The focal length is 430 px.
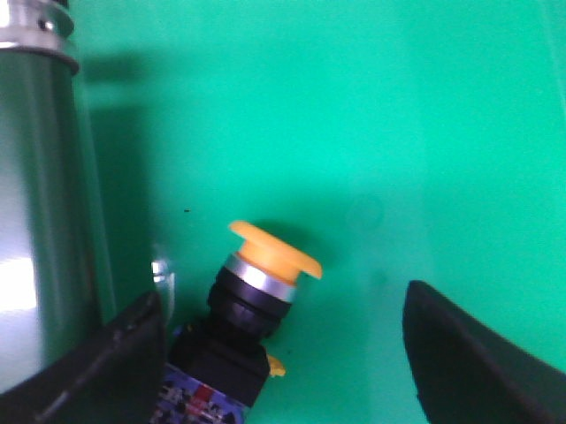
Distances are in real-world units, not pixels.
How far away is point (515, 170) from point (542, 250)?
0.038 m

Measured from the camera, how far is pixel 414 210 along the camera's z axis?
197mm

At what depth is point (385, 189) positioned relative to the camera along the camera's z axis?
0.196 meters

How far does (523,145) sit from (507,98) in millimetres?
23

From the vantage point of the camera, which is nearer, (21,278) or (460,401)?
(460,401)

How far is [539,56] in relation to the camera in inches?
8.34

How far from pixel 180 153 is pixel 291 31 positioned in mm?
75

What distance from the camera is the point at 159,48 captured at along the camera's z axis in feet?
0.615

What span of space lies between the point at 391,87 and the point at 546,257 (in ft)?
0.344

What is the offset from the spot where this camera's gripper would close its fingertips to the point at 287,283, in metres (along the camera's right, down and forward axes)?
(0.000, -0.004, 0.033)

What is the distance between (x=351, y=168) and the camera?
19.5cm

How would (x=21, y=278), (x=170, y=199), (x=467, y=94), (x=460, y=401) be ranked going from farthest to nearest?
1. (x=467, y=94)
2. (x=170, y=199)
3. (x=21, y=278)
4. (x=460, y=401)

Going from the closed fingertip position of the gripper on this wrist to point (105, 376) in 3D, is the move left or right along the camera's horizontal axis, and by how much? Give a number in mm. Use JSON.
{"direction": "left", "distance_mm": 35}

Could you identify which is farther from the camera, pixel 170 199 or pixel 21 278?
pixel 170 199

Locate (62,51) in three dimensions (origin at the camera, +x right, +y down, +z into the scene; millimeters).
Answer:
(-60, -41, 121)

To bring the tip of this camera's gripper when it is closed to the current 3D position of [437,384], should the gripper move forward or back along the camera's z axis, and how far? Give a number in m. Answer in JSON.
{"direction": "back", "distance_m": 0.021}

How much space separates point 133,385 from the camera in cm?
9.2

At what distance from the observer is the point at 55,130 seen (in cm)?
11.7

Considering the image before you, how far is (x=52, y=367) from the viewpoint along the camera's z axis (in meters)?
0.079

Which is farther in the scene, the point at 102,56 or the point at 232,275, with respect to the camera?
the point at 102,56

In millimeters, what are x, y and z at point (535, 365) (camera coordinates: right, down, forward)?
(44, 28, 76)

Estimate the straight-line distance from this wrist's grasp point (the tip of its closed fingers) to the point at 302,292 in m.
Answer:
0.069

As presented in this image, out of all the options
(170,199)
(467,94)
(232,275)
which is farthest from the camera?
(467,94)

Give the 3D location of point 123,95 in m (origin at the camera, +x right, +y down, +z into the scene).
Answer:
(-0.065, -0.044, 0.183)

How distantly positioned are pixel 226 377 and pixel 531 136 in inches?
6.85

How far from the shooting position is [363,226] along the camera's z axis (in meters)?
0.193

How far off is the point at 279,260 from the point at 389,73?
109 millimetres
